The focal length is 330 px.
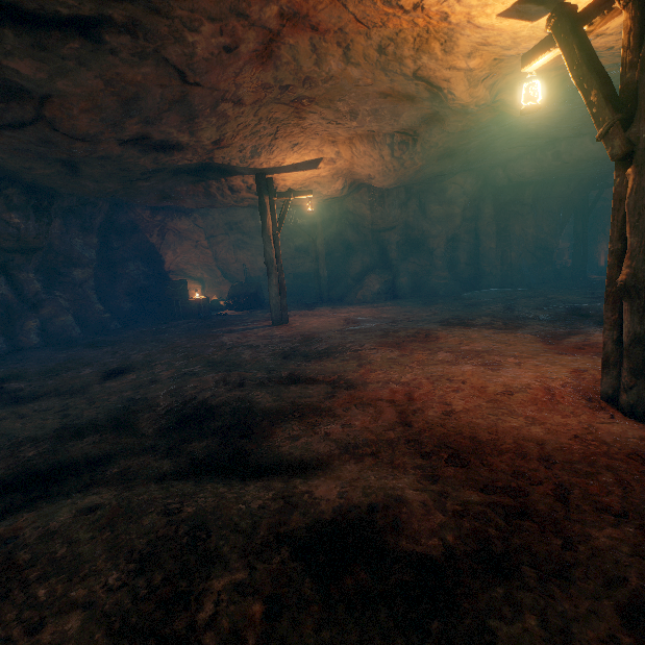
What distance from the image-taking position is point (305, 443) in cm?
351

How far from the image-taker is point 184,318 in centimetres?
1484

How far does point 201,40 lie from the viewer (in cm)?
492

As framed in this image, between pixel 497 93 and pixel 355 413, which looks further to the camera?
pixel 497 93

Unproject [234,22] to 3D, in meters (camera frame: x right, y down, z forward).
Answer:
(-1.28, -4.38, 4.85)

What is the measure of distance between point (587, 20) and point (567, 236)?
21609mm

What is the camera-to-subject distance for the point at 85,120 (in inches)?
229

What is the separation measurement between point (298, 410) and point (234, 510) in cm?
198

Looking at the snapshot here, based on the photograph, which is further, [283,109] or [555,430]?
[283,109]

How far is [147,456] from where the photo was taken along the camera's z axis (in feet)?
11.6

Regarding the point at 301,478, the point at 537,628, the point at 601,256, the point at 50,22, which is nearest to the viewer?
the point at 537,628

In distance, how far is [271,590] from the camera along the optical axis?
6.06 feet

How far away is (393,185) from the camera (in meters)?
12.5

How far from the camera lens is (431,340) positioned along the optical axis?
6.91 metres

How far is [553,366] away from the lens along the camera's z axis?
488cm

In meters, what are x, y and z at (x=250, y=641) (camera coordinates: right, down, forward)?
(-0.34, 1.52, 1.59)

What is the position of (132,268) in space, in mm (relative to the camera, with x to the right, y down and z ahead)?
(-9032, -2571, 15762)

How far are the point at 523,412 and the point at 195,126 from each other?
7.80m

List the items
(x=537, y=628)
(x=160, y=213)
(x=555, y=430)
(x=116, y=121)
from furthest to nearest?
(x=160, y=213)
(x=116, y=121)
(x=555, y=430)
(x=537, y=628)

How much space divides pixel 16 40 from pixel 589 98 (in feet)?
22.2

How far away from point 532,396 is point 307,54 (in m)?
6.46

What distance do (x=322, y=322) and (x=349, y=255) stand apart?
8298 millimetres

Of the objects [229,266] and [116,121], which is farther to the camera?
[229,266]
